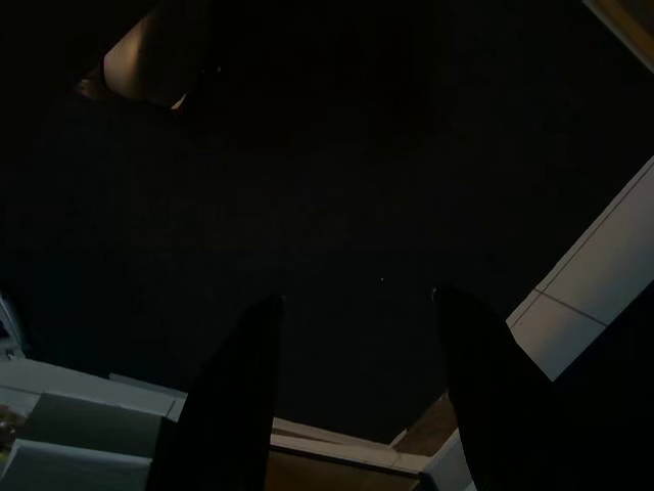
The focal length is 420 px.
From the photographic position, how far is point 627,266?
0.90 m

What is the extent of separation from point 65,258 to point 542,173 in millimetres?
841

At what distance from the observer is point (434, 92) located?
0.64 m

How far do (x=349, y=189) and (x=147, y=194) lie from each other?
32.8 centimetres

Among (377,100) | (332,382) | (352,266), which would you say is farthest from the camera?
(332,382)

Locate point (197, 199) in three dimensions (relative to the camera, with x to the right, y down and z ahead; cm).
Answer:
(-21.5, -6.7, 66.8)

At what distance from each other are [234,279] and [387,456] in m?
0.67

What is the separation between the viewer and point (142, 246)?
693 millimetres

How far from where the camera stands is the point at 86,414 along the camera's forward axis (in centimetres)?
83.2

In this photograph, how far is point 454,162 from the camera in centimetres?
69.5

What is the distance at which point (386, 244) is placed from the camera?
2.470 ft

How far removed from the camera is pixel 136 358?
80.6 centimetres

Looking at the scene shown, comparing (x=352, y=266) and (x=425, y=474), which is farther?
(x=425, y=474)

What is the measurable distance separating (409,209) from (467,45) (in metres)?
0.27

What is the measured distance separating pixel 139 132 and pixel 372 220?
1.305 ft

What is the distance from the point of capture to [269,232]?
2.329ft

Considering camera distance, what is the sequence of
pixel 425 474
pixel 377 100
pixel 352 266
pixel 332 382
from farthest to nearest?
pixel 425 474 > pixel 332 382 > pixel 352 266 > pixel 377 100

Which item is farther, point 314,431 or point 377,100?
point 314,431

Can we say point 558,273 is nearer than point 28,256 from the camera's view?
No

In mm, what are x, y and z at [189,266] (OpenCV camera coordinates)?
(-247, 44, 722)

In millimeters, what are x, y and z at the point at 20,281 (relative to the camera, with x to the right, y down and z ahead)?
(-530, 69, 698)

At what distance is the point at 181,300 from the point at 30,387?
0.38 m

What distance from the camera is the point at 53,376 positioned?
804 mm
